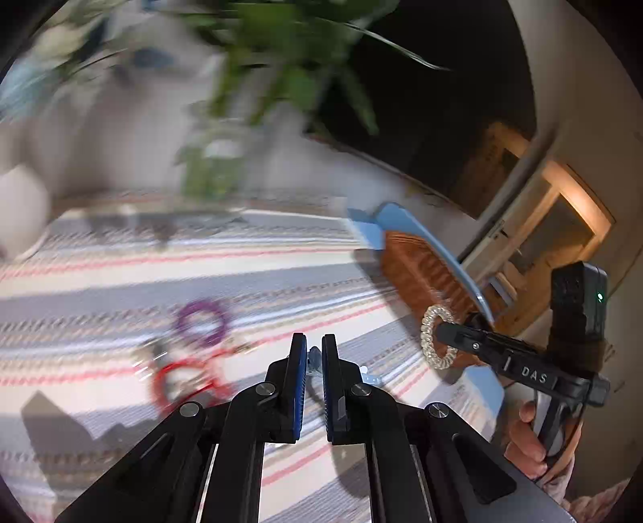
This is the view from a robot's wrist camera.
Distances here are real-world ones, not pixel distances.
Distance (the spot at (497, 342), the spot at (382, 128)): 33.0 cm
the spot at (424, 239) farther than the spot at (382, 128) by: 20.5 cm
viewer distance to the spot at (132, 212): 26.6 cm
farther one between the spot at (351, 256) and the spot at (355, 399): the spot at (351, 256)
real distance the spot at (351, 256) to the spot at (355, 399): 38.0 cm
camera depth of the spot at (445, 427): 5.7 cm
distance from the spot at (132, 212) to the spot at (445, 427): 38.3 cm
